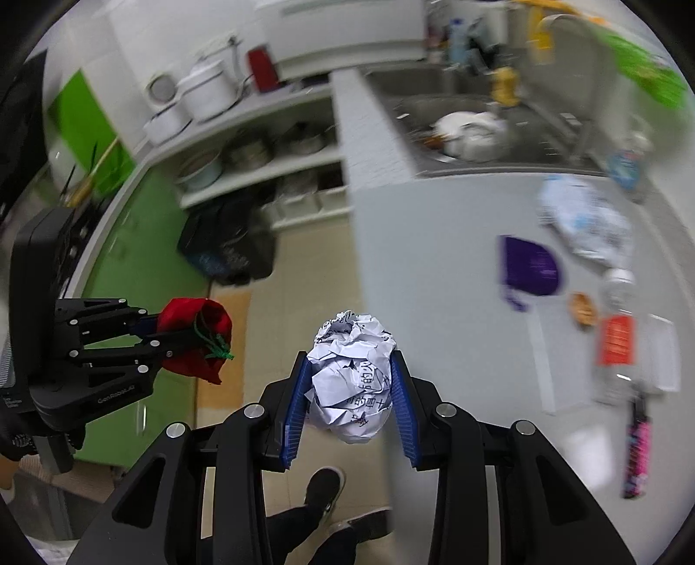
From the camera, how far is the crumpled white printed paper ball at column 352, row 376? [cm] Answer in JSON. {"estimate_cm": 10.6}
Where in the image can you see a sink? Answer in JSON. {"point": [439, 109]}
